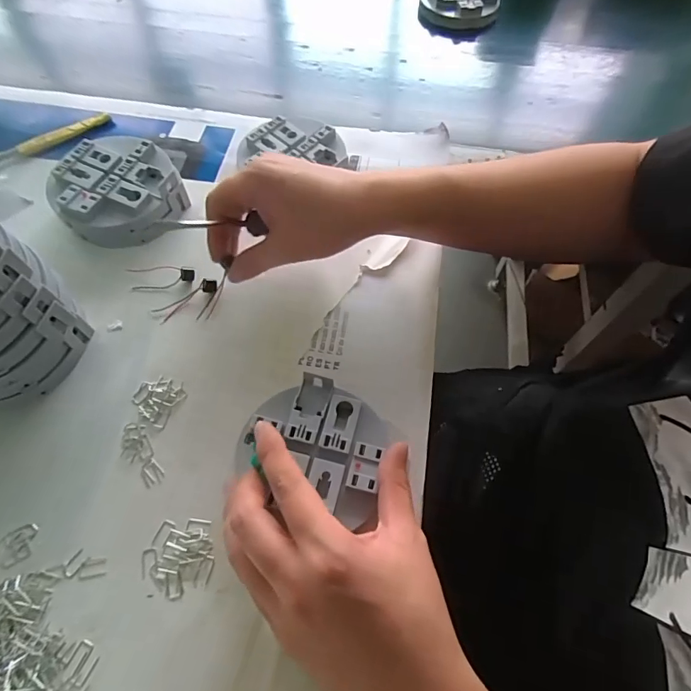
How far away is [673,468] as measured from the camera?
252 mm

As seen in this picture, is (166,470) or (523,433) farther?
(523,433)

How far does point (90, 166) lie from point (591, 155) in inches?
16.07

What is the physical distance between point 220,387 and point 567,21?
0.779 metres

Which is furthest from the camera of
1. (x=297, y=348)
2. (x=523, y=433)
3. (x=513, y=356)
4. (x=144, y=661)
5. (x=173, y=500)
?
(x=513, y=356)

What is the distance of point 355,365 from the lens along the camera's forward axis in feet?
1.151

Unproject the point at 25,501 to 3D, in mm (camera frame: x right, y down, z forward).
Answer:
(-210, 102, 298)

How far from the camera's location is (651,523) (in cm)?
32.5

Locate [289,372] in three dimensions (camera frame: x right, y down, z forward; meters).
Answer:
(-0.043, 0.020, 0.346)

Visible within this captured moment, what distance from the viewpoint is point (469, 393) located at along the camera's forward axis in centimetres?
42.9

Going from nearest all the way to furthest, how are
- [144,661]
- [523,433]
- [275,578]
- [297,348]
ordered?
[275,578] → [144,661] → [297,348] → [523,433]

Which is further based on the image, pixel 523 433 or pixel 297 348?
pixel 523 433

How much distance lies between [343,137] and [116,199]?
0.232m

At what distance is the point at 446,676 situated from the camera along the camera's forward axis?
213 millimetres

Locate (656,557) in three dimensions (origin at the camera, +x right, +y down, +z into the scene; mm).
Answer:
(179, 122, 261)

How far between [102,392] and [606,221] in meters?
0.392

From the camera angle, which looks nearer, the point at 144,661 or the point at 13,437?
the point at 144,661

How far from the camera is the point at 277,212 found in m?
0.313

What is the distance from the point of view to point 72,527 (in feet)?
0.957

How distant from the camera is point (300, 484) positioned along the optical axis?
246 mm

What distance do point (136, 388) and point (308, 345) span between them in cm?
13.1

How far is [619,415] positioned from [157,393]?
36.1 centimetres

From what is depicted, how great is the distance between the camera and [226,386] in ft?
1.115
